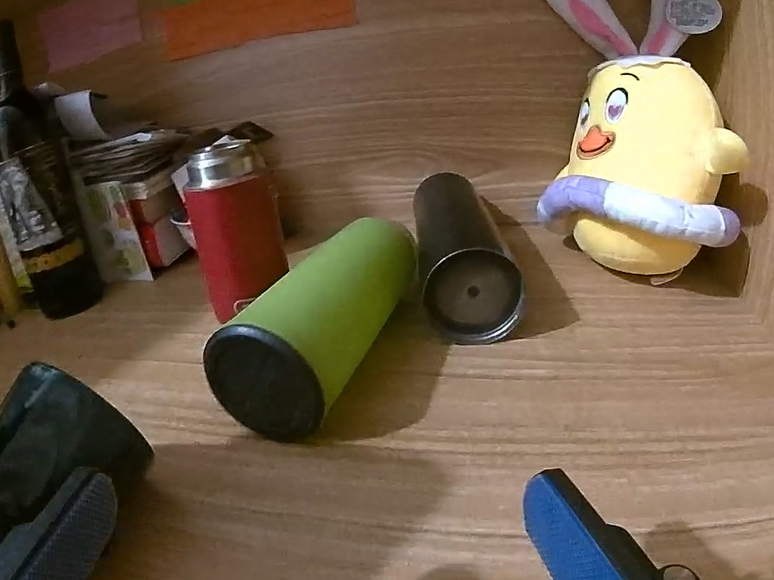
Q: Relative to the black cap at <267, 386>, is the camera's pointing error a rightward one?
A: yes
Q: If this photo were turned upside down, would the dark wine bottle at <26, 155> show up to the right or left of the black cap at <267, 386>?
A: right
Q: Comparing closeness to the camera, which of these claims is accurate: the dark wine bottle at <26, 155> is nearer or the black cap at <267, 386> is nearer?
A: the black cap is nearer
Q: With 12 o'clock as straight ahead, which is closer to the direction of the dark wine bottle at <26, 155> for a viewer at the camera looking where it looks: 9 o'clock or 3 o'clock?
A: 9 o'clock
